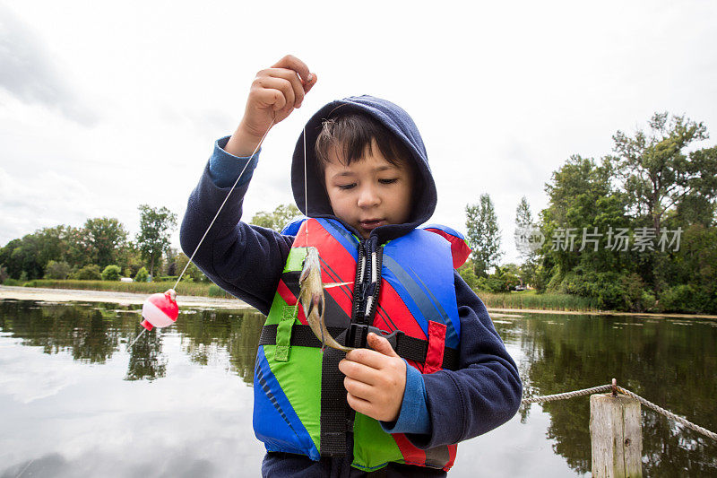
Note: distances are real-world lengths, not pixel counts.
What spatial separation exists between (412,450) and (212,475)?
12.5 feet

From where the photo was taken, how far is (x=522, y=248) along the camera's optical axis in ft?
171

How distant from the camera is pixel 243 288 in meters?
1.78

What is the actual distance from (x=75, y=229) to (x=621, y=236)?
5933cm

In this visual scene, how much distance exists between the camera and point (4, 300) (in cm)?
2014

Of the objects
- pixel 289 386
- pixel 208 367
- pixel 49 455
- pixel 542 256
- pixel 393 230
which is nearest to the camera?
pixel 289 386

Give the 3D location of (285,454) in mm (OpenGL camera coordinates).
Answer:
(-289, -852, -1611)

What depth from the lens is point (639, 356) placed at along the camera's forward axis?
1181cm

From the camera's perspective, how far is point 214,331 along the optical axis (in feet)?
41.6

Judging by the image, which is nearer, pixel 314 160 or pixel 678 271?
pixel 314 160

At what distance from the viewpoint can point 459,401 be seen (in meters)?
1.38

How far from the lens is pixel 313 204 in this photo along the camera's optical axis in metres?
2.12

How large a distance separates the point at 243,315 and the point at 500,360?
18.8 m

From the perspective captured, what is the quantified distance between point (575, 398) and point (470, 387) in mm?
7911

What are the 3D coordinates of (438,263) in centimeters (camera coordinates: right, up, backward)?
(38, -12, -194)

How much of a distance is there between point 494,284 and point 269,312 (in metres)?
49.8

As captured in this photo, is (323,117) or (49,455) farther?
(49,455)

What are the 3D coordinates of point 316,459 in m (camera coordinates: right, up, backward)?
(-0.15, -0.81, -1.49)

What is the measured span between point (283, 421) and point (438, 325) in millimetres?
736

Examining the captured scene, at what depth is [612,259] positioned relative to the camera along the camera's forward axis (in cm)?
3697

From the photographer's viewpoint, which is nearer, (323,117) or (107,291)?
(323,117)

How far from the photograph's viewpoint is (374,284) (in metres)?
1.73

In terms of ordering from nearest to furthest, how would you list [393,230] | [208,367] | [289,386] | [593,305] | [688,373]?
[289,386]
[393,230]
[208,367]
[688,373]
[593,305]
